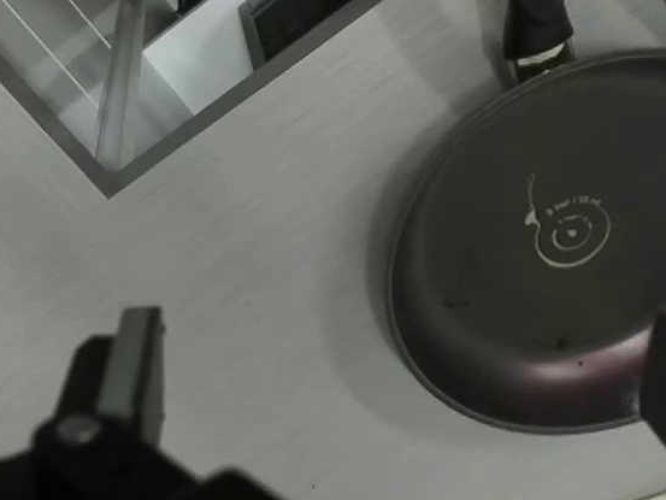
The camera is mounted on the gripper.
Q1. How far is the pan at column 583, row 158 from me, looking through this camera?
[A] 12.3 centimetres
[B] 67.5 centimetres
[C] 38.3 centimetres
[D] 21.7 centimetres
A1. B

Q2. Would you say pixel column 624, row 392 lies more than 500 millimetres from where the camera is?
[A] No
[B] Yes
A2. B

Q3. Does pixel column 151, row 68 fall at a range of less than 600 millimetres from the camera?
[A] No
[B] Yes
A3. A

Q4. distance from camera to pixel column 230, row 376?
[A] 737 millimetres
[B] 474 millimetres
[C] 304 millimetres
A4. A

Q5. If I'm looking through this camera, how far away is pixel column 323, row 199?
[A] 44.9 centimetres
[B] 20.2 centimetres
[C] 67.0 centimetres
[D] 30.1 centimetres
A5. C

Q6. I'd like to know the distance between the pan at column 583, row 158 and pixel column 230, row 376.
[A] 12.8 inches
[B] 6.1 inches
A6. A

